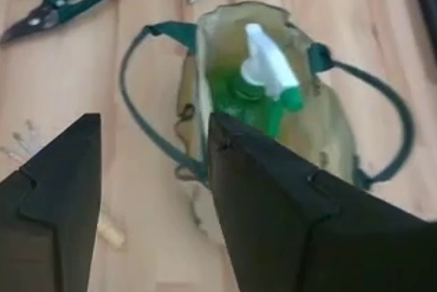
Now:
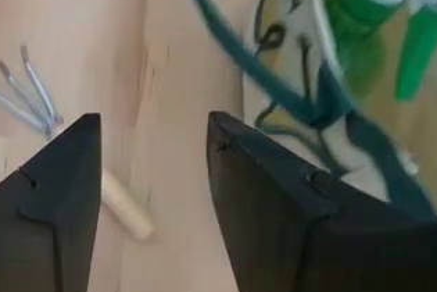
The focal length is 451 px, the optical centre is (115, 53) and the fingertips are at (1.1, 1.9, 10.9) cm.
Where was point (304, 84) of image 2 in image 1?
[200, 149]
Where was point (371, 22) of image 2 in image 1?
[254, 96]
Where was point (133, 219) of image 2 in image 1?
[110, 235]
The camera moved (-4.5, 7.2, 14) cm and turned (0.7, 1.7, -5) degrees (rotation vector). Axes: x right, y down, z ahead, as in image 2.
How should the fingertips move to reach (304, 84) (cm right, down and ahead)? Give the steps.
Same point in image 1: (200, 149)
Lens distortion: small
Without the rotation = (200, 149) rotated by (-0.7, -1.7, 5) degrees = (178, 161)
Parallax in x = 178 − 304 = -126 px
Pixels from centre = 178 − 115 = 63 px
Depth = (focal length × move right − pixels from centre × move ahead) / parallax = (451 × (-4.5) − 63 × 14) / (-126) = (-2029.5 − 882) / (-126) = -2911.5 / (-126) = 23.1 cm
Right of the camera = (x − centre x) × depth / focal length = (304 − 115) × 23.1 / 451 = 9.7 cm
Down from the camera = (y − centre y) × depth / focal length = (84 − 53) × 23.1 / 451 = 1.6 cm
From the fingertips = (right, down, depth) − fingertips = (9.7, 1.6, 23.1) − (1.1, 1.9, 10.9) = (8.6, -0.3, 12.2) cm
Is that point where the fingertips would close? no
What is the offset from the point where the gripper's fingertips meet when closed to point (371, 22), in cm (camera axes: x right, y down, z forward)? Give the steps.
Same point in image 1: (254, 96)
Lens distortion: small
Without the rotation = (254, 96) rotated by (-0.7, -1.7, 5) degrees = (235, 112)
Parallax in x = 235 − 371 = -136 px
Pixels from centre = 235 − 115 = 120 px
Depth = (focal length × move right − pixels from centre × move ahead) / parallax = (451 × (-4.5) − 120 × 14) / (-136) = (-2029.5 − 1680) / (-136) = -3709.5 / (-136) = 27.3 cm
Right of the camera = (x − centre x) × depth / focal length = (371 − 115) × 27.3 / 451 = 15.5 cm
Down from the camera = (y − centre y) × depth / focal length = (22 − 53) × 27.3 / 451 = -1.9 cm
From the fingertips = (right, down, depth) − fingertips = (15.5, -1.9, 27.3) − (1.1, 1.9, 10.9) = (14.4, -3.8, 16.4) cm
Is that point where the fingertips would close? no
